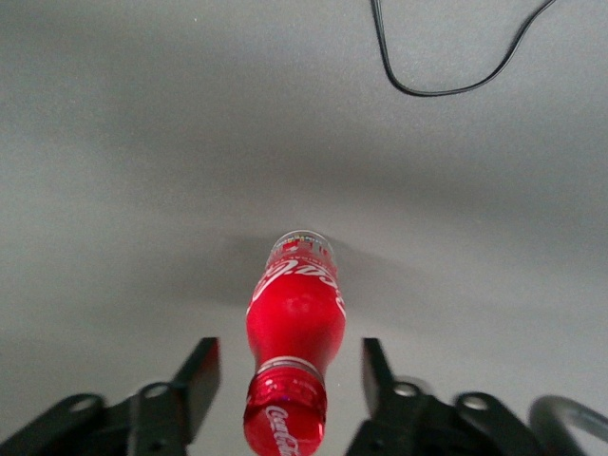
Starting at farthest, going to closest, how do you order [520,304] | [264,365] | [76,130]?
1. [520,304]
2. [76,130]
3. [264,365]

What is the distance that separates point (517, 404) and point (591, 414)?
0.213 feet

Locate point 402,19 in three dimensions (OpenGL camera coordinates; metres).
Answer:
(0.067, 0.148, -0.258)

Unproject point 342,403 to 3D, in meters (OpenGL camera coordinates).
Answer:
(0.030, -0.152, -0.316)

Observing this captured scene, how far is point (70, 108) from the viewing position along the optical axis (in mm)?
271

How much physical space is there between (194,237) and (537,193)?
26.9 centimetres

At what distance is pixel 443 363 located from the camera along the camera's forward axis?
0.308 m

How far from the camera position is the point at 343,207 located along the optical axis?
0.284 m

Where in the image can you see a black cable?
(456,91)

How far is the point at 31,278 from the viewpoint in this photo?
29.7 cm

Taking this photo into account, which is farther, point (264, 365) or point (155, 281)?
point (155, 281)

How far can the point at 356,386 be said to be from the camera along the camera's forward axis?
0.313m

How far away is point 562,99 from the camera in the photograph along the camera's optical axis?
10.51 inches

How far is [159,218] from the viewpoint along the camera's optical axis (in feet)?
0.940

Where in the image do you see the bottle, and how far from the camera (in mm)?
(295, 328), 158 mm

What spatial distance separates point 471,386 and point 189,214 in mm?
277

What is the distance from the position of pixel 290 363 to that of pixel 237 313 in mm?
183

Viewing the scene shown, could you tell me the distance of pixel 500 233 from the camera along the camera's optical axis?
0.940ft

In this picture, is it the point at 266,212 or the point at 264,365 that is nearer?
the point at 264,365
